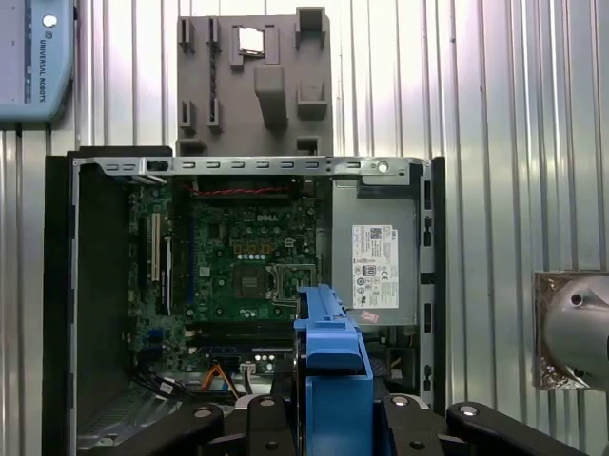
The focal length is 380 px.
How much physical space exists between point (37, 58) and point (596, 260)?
2.605 ft

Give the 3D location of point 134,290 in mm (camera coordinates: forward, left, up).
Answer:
(486, 216, -75)

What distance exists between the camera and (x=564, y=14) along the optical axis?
52.8 centimetres

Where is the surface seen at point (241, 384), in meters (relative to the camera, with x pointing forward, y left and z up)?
(0.452, 0.073, -0.183)

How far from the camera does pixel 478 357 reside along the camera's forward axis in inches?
20.22

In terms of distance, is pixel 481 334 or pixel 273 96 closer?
pixel 273 96

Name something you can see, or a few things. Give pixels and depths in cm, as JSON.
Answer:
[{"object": "disk", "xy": [332, 365], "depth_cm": 12.3}]

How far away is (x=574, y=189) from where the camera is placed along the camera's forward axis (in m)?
0.521

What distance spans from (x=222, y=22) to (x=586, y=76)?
1.685 feet

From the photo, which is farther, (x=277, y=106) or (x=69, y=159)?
(x=277, y=106)

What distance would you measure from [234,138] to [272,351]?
0.283m

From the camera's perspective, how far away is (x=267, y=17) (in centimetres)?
51.0

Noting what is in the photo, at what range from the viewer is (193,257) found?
484 millimetres

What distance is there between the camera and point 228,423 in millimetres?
109

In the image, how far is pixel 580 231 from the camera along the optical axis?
52.0 centimetres

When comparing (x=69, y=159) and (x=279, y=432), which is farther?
(x=69, y=159)

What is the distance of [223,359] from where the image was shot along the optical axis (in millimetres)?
475

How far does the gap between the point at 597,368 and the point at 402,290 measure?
28.7 centimetres
